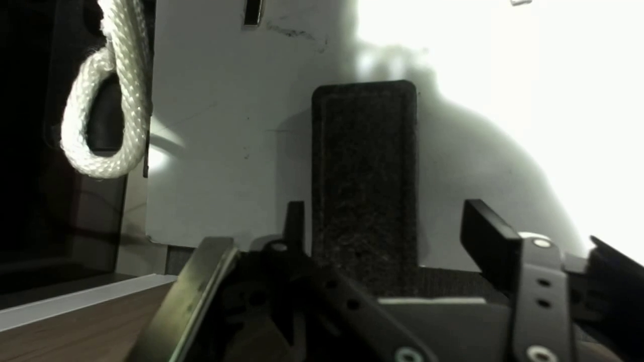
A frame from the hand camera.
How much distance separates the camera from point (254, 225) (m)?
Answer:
0.219 m.
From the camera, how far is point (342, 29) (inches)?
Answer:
8.4 in.
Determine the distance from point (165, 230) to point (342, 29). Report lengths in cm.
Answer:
16.4 cm.
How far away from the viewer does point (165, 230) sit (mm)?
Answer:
233 mm.
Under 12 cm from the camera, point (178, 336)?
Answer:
Yep.
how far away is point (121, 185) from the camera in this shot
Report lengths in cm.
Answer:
142.9 cm.
